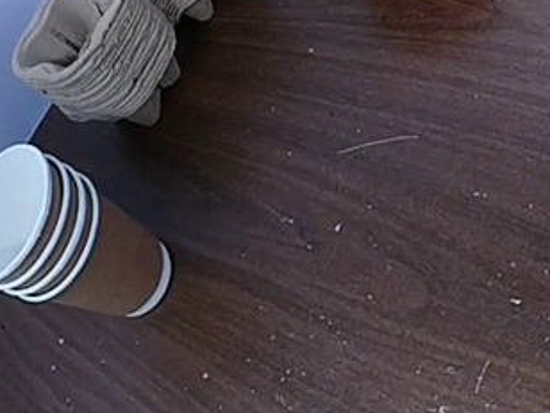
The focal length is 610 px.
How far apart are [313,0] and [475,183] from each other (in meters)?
0.22

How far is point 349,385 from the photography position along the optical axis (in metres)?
0.33

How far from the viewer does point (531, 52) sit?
364 millimetres

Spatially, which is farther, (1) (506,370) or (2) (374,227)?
(2) (374,227)

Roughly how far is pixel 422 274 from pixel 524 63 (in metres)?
0.15

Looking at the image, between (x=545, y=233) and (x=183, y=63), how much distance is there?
33.9 cm

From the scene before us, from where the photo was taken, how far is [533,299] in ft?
1.00

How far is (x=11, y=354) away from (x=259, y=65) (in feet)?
1.04

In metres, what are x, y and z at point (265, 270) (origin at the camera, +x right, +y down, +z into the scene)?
(-0.006, 0.042, 0.391)

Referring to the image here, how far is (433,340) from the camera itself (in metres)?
0.32

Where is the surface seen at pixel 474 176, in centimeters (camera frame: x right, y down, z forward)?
(11.9, -1.8, 35.0)

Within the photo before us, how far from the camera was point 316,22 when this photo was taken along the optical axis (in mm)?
465

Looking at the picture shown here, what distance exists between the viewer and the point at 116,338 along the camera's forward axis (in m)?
0.42

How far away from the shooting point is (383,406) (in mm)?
317

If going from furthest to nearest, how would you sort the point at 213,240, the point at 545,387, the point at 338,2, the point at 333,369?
the point at 338,2 → the point at 213,240 → the point at 333,369 → the point at 545,387

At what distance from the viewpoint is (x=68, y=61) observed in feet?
1.57

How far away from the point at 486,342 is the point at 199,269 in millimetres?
200

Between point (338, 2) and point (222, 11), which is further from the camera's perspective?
point (222, 11)

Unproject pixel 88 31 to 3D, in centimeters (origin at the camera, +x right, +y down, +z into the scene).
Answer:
(-15.7, -14.9, 48.4)

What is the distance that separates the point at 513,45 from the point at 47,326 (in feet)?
1.34

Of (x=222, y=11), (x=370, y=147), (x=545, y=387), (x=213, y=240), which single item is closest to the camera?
(x=545, y=387)

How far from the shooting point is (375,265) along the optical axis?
1.170 ft

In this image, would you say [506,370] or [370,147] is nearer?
[506,370]
